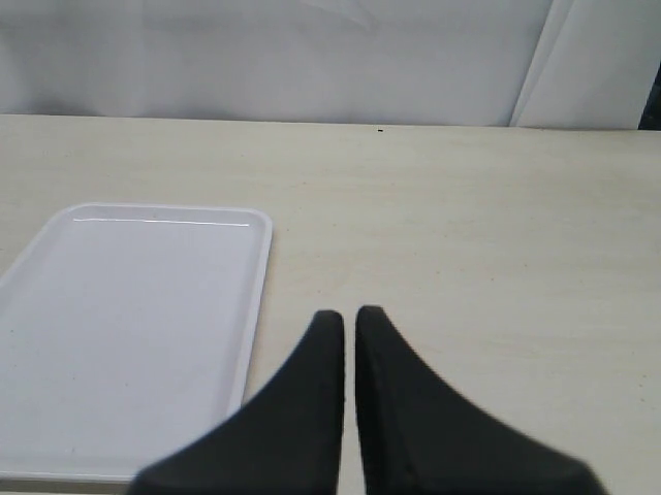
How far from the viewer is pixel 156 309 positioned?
372mm

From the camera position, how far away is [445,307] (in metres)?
0.389

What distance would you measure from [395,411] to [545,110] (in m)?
0.681

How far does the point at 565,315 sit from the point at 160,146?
18.02 inches

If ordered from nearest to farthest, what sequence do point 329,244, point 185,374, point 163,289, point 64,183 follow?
point 185,374 < point 163,289 < point 329,244 < point 64,183

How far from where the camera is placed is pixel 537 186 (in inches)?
21.78

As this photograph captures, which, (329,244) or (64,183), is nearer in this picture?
(329,244)

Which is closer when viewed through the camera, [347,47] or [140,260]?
[140,260]

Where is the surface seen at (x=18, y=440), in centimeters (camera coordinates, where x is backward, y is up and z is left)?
(-28.1, -11.8, 17.1)

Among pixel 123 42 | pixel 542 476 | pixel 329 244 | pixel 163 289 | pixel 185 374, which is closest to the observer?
pixel 542 476

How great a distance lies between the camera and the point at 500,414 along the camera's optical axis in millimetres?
315

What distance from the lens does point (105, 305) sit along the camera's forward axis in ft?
1.228

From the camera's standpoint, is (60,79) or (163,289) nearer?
(163,289)

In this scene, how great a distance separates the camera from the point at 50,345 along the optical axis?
0.341 metres

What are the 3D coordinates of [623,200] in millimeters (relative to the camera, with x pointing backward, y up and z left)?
(-534, 28, -306)

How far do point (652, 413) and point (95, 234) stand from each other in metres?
0.436

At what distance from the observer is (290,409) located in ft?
0.238

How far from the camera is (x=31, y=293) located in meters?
0.382

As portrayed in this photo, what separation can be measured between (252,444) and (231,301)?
12.95 inches

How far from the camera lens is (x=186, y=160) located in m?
0.568

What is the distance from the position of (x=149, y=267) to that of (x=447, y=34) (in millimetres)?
448

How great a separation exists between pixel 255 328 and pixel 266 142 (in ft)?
1.030

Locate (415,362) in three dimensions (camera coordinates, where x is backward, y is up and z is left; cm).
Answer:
(-8.8, -2.3, -1.5)
